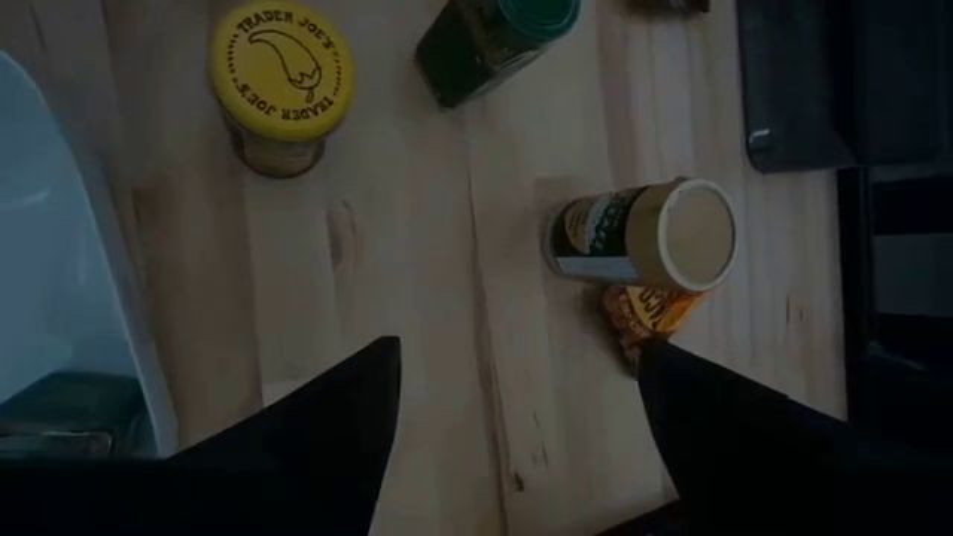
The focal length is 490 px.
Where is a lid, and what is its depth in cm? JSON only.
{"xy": [279, 57], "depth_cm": 16.6}
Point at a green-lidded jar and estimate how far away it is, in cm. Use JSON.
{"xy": [487, 36], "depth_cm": 22.3}
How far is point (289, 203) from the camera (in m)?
0.270
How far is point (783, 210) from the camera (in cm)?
43.8
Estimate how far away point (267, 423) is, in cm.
6.6
